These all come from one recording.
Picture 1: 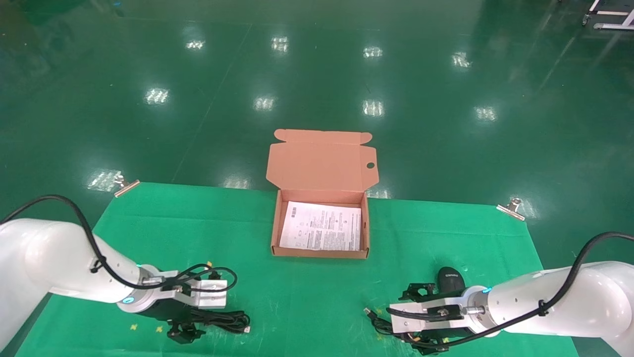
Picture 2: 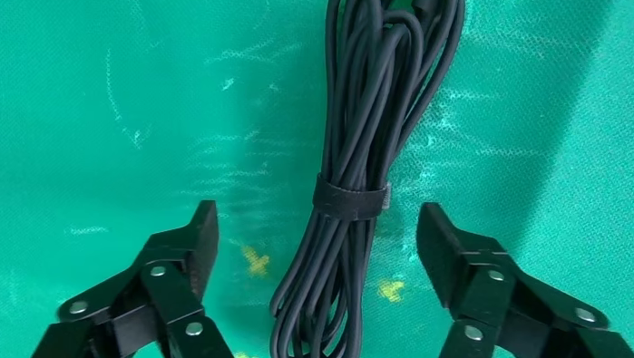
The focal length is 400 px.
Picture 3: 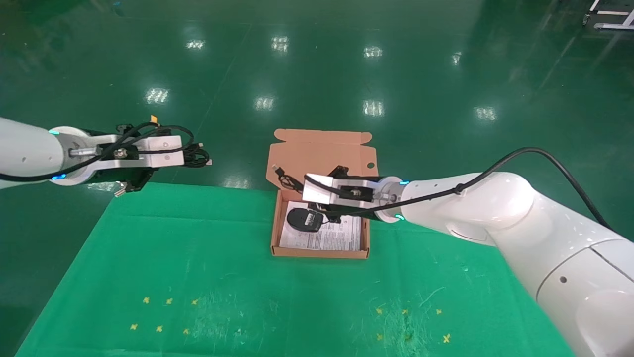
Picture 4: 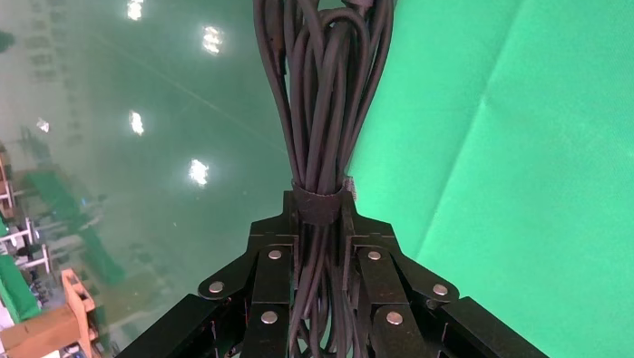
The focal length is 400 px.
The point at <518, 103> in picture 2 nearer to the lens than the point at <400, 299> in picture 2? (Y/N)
Y
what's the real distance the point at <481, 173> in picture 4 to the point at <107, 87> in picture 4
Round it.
81 centimetres
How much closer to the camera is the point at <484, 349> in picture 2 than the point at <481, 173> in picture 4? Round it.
30 centimetres
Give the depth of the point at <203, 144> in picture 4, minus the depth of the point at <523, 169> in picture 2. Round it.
52 centimetres
